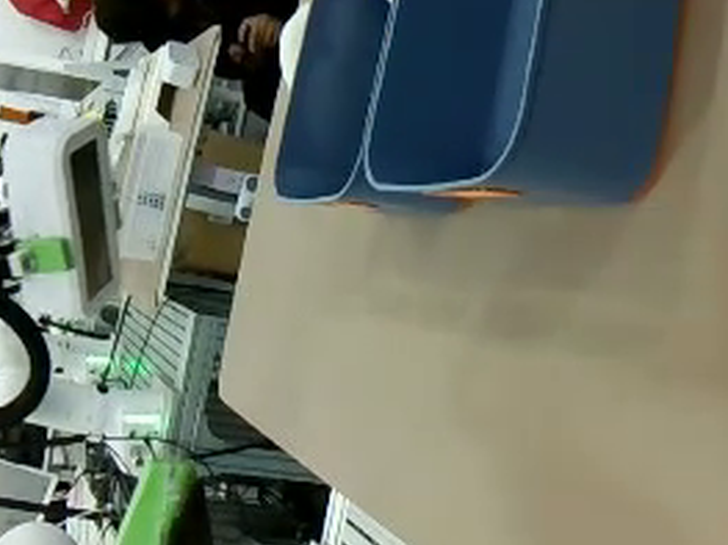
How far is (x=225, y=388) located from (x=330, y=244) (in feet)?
1.041

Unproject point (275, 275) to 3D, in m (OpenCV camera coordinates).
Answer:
(-0.098, 0.004, 1.102)

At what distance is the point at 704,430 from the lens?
454 millimetres

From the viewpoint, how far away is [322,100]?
851mm

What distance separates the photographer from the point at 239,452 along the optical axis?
2.245 metres

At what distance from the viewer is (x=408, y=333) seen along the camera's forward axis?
76.4 centimetres

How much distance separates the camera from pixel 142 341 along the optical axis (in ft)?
8.334

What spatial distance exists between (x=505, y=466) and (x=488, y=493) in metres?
0.024

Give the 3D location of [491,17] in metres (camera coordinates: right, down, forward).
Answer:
(0.088, -0.177, 0.680)

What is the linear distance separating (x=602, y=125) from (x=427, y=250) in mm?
285

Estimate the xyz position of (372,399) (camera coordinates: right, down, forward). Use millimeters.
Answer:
(6, 103, 804)

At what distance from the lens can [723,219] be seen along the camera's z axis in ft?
1.531

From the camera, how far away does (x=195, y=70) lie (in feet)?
6.621

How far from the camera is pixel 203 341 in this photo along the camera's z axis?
213.5 cm

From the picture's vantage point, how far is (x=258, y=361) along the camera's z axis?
1093 millimetres

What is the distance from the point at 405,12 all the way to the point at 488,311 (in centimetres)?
20.7

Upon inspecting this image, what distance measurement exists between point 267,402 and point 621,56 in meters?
0.639
